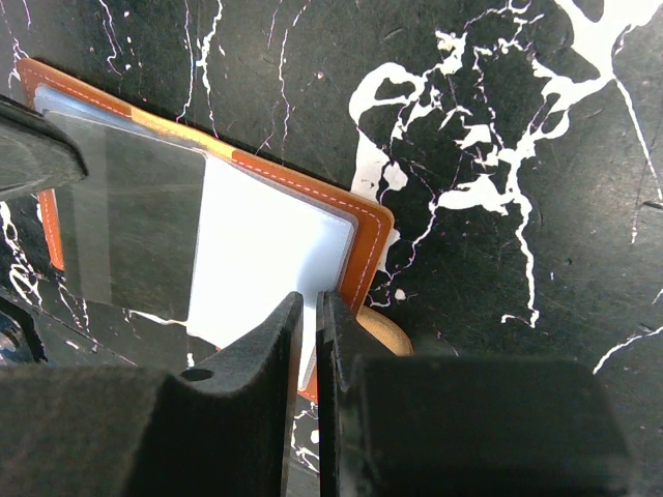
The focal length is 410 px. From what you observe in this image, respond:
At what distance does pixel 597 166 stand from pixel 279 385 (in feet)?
0.305

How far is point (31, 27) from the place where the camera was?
149mm

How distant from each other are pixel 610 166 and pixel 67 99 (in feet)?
0.589

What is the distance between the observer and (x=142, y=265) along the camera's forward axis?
16.9 centimetres

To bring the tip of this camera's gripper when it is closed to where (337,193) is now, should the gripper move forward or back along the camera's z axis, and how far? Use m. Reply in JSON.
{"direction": "back", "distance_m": 0.020}

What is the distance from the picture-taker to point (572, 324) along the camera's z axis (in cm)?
12.2

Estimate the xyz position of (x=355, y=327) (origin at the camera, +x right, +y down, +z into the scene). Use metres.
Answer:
(0.006, 0.019, 0.103)

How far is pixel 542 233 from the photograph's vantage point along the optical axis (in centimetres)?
11.2

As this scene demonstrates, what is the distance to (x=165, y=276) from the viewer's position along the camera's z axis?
171mm

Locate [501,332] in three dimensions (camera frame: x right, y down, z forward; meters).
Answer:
(0.056, 0.027, 0.134)

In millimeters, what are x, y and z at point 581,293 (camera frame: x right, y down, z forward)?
(72, 12, 116)

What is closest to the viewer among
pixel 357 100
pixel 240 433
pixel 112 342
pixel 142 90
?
pixel 240 433

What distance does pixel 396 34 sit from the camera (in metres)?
0.102

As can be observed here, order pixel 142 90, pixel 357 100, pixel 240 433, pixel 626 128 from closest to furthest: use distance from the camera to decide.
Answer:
pixel 240 433, pixel 626 128, pixel 357 100, pixel 142 90

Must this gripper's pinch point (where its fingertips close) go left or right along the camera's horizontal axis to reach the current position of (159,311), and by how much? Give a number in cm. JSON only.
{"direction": "left", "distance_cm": 7.0}

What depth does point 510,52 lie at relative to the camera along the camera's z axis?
94 millimetres

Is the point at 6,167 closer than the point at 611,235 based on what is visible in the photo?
No

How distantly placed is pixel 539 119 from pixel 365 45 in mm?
48

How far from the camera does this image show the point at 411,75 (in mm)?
105

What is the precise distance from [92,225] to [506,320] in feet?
0.520

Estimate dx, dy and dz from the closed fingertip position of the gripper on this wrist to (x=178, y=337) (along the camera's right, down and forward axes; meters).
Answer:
(-0.074, 0.028, 0.067)

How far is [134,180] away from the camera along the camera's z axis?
0.149 meters

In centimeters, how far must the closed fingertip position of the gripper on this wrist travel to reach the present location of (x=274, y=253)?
2.1

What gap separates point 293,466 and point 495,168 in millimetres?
211

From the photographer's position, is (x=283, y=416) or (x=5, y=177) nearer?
(x=283, y=416)

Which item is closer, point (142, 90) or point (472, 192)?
point (472, 192)

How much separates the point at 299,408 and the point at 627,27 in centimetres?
19.0
